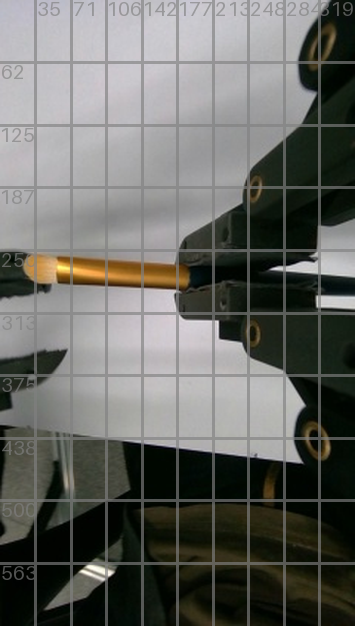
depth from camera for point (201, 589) Around 26.4 cm.
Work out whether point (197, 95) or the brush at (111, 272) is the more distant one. Point (197, 95) is the more distant one.
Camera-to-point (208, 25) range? Approximately 18.5 cm.
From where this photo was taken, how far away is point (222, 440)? It's roughly 20.3 cm from the lens.
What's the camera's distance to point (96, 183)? The depth is 23.3 cm.
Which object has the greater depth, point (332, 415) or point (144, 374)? Farther: point (144, 374)
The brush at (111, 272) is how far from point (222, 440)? The distance is about 15.7 cm.
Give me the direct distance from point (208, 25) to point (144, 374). Approximately 21.8 cm.
